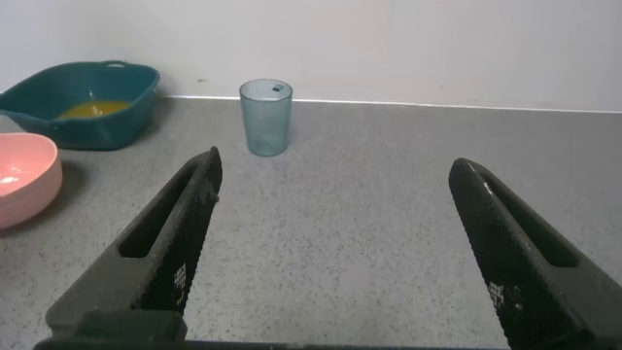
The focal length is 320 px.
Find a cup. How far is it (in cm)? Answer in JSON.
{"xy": [266, 116], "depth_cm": 48.9}
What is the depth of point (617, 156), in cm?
62.2
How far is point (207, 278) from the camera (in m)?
0.362
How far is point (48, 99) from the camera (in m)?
0.559
